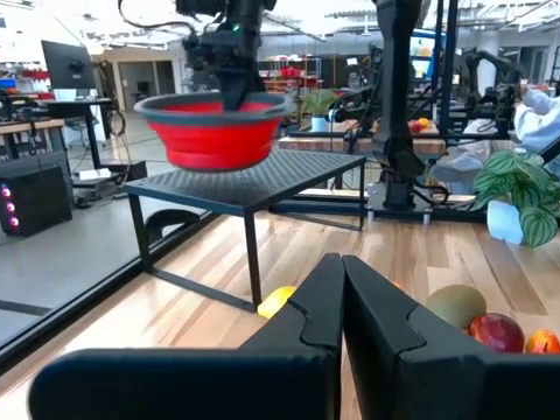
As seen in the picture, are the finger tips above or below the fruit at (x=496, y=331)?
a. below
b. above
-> b
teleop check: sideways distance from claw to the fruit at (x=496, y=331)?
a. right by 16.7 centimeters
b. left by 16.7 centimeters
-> a
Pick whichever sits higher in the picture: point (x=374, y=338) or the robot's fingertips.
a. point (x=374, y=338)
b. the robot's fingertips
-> b
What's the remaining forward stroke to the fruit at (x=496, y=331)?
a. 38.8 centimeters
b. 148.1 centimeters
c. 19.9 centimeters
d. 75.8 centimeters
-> c
